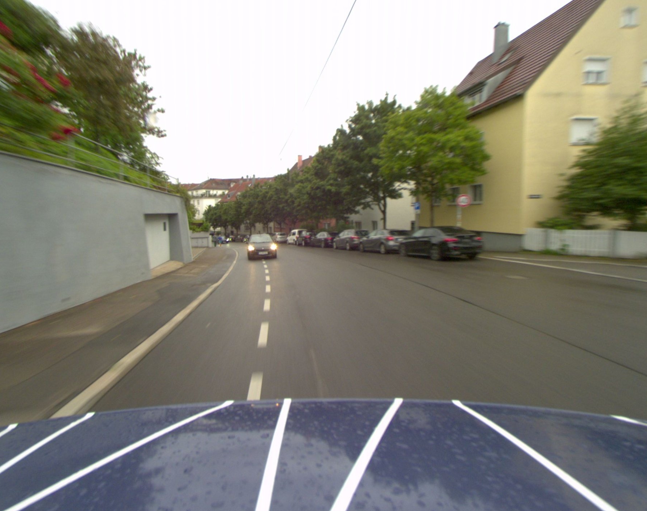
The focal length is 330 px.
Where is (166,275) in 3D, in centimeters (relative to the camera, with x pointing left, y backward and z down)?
(604, -1200, 78)

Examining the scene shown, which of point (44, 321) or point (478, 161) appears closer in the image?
point (44, 321)

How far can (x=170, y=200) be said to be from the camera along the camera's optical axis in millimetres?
13558

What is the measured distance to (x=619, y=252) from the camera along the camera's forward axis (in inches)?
554

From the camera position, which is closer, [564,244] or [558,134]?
[564,244]

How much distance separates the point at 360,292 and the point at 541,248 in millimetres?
11610

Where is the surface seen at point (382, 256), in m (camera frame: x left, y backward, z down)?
(-3.10, -18.54, -0.01)

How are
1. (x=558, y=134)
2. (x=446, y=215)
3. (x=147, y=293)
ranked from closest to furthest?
1. (x=147, y=293)
2. (x=558, y=134)
3. (x=446, y=215)

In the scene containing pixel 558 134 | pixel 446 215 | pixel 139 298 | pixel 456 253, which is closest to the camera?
pixel 139 298

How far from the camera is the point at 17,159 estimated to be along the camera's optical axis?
18.3ft

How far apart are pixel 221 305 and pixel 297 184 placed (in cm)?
3937

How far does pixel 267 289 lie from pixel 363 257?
9491mm

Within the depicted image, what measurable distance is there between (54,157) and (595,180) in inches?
729

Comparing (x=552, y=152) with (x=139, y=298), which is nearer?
(x=139, y=298)

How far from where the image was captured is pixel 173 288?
938 centimetres

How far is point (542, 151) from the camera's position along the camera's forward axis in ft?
53.5

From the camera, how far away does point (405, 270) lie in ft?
39.8

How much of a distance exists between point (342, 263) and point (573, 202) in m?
10.6

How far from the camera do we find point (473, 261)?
14.1 m

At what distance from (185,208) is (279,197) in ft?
101

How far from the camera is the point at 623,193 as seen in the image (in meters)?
12.9

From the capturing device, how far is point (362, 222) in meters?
36.2

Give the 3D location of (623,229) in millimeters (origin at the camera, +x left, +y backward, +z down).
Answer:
(-12328, -15170, -1153)
